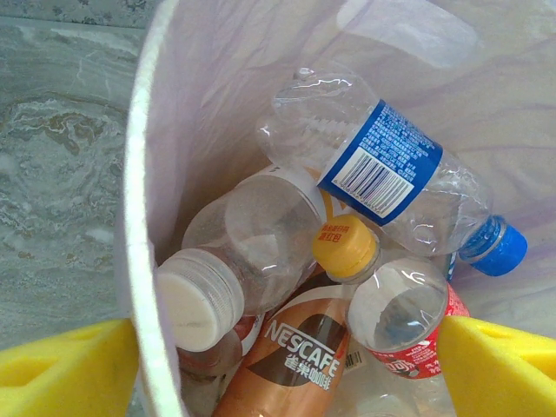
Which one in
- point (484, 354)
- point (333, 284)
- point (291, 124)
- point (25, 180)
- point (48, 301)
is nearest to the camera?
point (484, 354)

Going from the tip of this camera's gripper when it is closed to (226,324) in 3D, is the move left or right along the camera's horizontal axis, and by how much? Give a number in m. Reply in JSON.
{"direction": "left", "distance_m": 0.025}

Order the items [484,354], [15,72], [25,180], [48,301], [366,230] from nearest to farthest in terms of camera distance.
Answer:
[484,354]
[366,230]
[48,301]
[25,180]
[15,72]

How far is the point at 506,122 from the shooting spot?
0.740 ft

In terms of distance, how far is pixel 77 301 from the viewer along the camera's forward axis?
0.29 m

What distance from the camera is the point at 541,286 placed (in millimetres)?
224

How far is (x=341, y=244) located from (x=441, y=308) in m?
0.06

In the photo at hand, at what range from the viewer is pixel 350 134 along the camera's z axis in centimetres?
17.0

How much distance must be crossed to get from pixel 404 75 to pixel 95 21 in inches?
15.80

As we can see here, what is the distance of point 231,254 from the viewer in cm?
16.0

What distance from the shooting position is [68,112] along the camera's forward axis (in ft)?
1.15

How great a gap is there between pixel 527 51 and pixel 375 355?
7.77 inches

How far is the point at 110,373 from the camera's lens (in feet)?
0.26

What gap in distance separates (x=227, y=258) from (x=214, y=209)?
0.097 feet

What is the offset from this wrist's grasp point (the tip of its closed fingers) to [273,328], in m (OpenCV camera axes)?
(-0.007, 0.035, 0.105)

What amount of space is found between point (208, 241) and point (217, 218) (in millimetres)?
12

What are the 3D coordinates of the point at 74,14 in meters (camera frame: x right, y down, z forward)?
(-0.248, -0.232, 0.401)

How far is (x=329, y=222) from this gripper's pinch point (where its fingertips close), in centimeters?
8.7

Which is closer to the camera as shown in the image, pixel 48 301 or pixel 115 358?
pixel 115 358

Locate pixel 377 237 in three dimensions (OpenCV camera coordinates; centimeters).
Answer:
(4.8, 1.4, 17.1)

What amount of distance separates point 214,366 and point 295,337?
0.154 feet

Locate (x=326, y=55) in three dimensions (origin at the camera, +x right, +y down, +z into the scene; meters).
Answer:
(0.024, -0.083, 0.184)

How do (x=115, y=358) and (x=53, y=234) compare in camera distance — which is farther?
(x=53, y=234)

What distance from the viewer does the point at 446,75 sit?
0.690 ft

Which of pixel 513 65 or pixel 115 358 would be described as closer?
pixel 115 358

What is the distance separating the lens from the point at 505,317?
0.23 meters

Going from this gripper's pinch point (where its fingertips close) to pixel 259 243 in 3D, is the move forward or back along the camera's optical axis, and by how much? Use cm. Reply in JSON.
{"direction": "forward", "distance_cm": 7.6}
